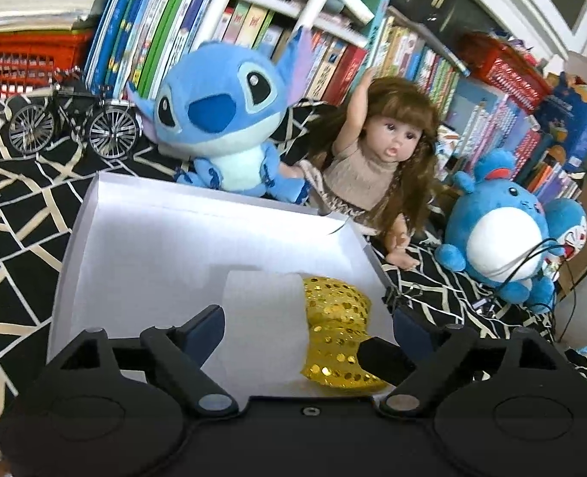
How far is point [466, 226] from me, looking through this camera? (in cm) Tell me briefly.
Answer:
From the viewpoint of this photo, point [466, 226] is 47.8 centimetres away.
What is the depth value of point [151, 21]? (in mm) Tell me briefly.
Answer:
Point [151, 21] is at a depth of 300 millimetres.
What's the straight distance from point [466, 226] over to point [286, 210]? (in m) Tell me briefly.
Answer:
The estimated distance from point [286, 210] to point [466, 226] is 0.317 metres.
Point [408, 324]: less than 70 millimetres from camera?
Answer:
No
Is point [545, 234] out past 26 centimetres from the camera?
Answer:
Yes
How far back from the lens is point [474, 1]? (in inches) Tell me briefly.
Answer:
Measured from the camera, point [474, 1] is 19.8 inches away.
